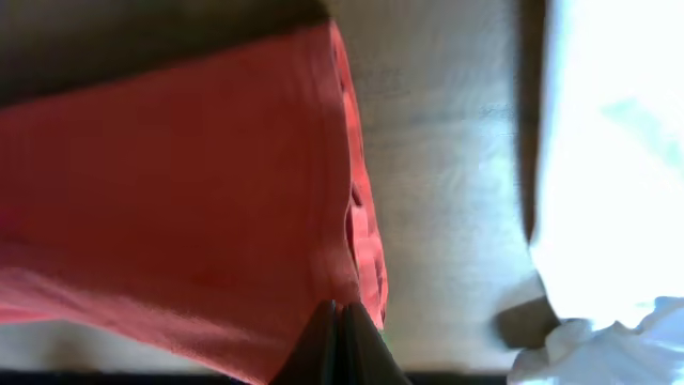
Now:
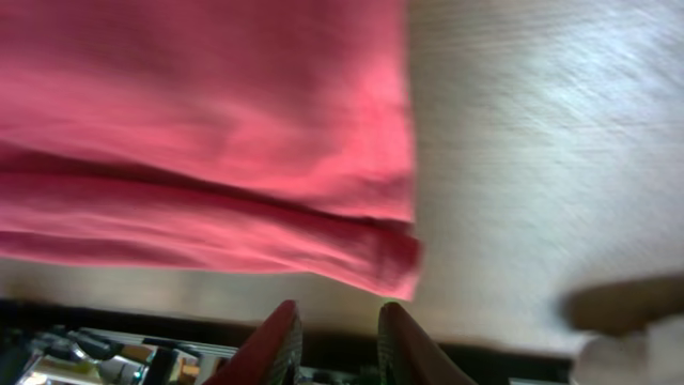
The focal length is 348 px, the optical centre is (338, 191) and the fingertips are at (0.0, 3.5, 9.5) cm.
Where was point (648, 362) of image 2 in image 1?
[547, 361]
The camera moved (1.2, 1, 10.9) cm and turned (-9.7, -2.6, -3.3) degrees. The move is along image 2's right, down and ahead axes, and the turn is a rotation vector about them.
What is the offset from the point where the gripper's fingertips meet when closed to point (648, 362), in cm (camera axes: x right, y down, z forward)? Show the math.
In image 1: (547, 361)
Lens distortion: small
Corrected for the turn = (547, 361) rotated by (9.7, 2.6, 3.3) degrees = (546, 308)
Shift in x = 546 - 648 = -102 px
Pixels from centre = 546 - 338 = 208 px
Depth = (focal length × move right - pixels from centre × move ahead) / shift = (348 × 1.2 - 208 × 10.9) / (-102) = (417.6 - 2267.2) / (-102) = -1849.6 / (-102) = 18.1 cm
Right of the camera = (x - centre x) × depth / focal length = (648 - 338) × 18.1 / 348 = 16.1 cm
Down from the camera = (y - centre y) × depth / focal length = (362 - 191) × 18.1 / 348 = 8.9 cm
From the fingertips = (right, down, depth) - fingertips = (16.1, 8.9, 18.1) - (0.0, 3.5, 9.5) = (16.1, 5.4, 8.6) cm
Between the fingers? no
